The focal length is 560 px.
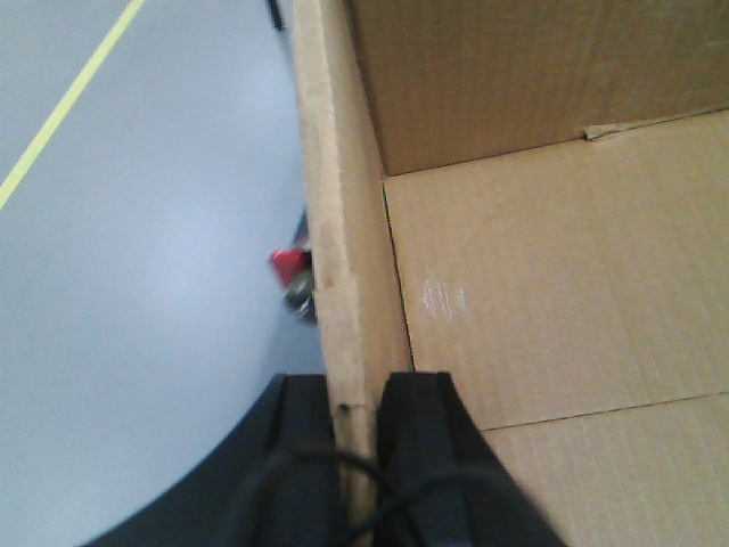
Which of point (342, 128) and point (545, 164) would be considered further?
point (545, 164)

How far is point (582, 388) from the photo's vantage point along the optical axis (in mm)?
274

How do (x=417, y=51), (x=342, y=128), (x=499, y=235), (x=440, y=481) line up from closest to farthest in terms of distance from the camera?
1. (x=440, y=481)
2. (x=342, y=128)
3. (x=417, y=51)
4. (x=499, y=235)

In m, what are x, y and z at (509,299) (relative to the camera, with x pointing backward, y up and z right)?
(-0.299, -0.027, 0.084)

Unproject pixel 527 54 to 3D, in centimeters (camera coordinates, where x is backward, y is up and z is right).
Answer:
(-26.4, 9.1, 8.3)

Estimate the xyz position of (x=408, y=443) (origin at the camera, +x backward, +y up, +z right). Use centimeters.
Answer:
(-8.8, -3.1, 0.9)

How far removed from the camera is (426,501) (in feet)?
0.25

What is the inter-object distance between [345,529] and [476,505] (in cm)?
1.8

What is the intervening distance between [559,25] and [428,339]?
163 millimetres

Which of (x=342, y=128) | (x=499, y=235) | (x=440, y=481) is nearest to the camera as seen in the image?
(x=440, y=481)

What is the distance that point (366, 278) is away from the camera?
0.427 feet

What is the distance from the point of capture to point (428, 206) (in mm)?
337

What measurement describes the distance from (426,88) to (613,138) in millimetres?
127

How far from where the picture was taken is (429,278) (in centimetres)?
31.5

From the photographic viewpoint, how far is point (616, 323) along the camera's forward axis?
0.942 ft

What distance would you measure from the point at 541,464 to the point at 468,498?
21.9 cm

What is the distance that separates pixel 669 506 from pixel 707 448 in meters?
0.03

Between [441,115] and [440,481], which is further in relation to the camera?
[441,115]

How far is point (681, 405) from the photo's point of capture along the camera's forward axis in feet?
0.88

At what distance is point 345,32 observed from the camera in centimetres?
22.8

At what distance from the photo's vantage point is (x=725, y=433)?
0.853 feet

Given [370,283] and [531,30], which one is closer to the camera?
[370,283]

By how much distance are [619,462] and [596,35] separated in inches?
7.76
